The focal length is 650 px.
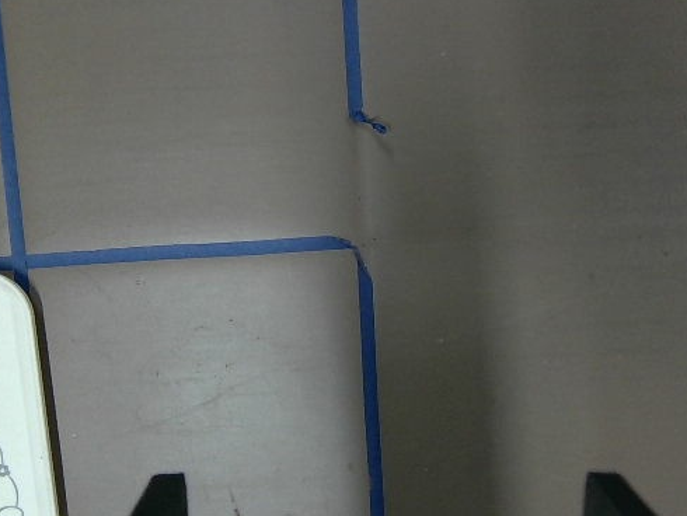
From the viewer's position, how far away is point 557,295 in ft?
1.510

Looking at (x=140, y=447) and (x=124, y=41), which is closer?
(x=124, y=41)

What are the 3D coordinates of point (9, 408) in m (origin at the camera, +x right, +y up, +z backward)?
(-0.237, -0.107, -0.461)

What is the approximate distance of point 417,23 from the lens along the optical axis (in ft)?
1.432

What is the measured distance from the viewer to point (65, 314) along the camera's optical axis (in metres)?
0.455

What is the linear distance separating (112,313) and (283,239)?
0.131 m

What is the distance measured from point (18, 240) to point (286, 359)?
0.667 ft

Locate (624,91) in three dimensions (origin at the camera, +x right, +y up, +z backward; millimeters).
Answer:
(194, 114, -444)

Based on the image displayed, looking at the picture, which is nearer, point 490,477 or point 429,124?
point 429,124

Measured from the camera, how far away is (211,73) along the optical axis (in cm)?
43.8

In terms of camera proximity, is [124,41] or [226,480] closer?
[124,41]

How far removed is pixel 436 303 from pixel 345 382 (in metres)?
0.086

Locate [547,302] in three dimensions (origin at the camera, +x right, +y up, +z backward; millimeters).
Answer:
(145, -31, -460)

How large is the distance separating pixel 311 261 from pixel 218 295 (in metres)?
0.070

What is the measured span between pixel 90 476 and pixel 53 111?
0.259 meters

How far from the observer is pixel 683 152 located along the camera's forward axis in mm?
450

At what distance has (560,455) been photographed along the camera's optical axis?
0.474 m

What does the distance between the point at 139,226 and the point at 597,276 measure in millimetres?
323

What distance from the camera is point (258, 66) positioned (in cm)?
43.8

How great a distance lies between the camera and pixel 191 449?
46.8 cm

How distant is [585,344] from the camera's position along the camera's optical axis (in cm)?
46.5
